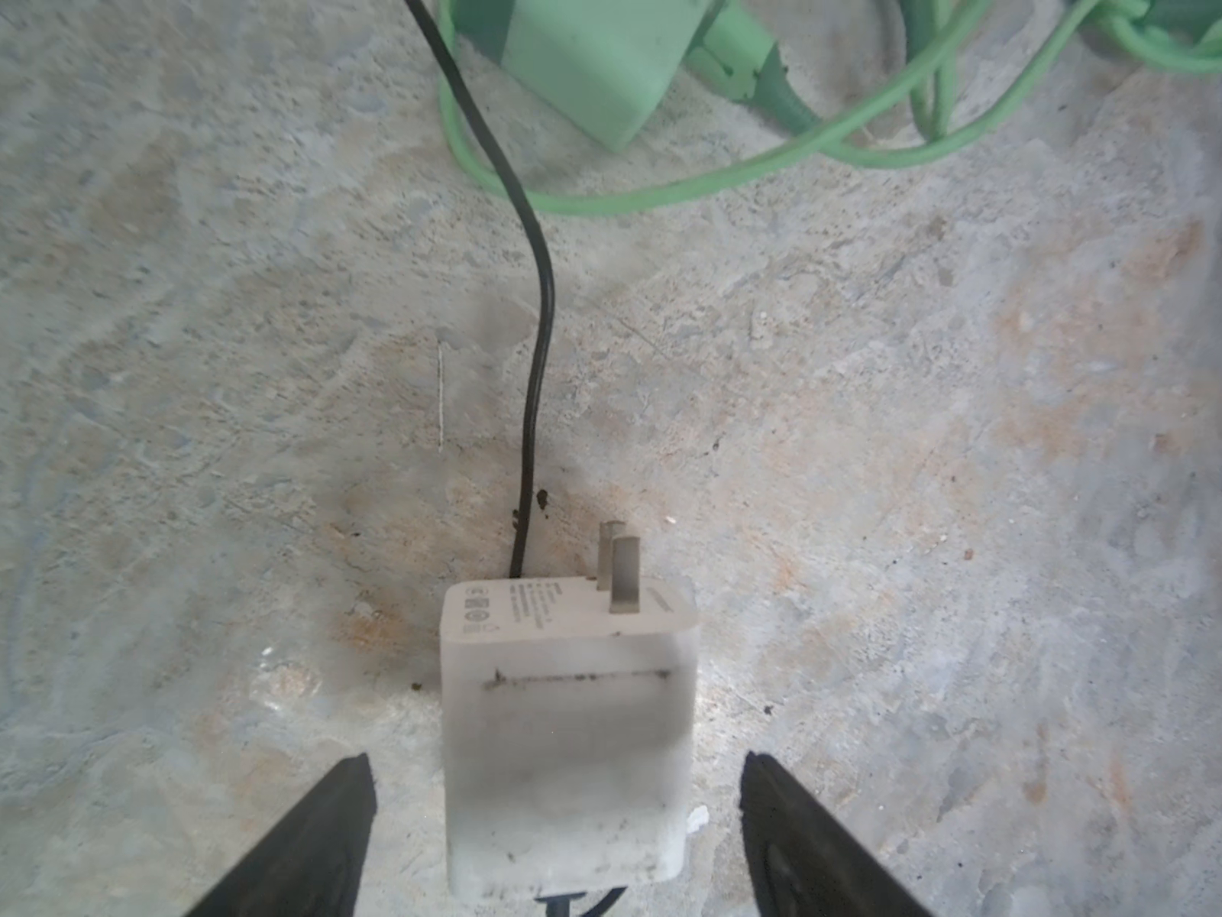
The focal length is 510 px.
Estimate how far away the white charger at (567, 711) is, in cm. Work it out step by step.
Actual size ≈ 5.0 cm
Endpoints: (442, 714), (693, 708)
Size in the image = √((693 - 442)² + (714 - 708)²) = 251 px
Distance = focal length · actual size / size in the image = 510 · 5.0 / 251 = 10.2 cm
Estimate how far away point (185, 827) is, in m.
0.121
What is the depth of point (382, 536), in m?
0.123
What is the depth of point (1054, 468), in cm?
17.0
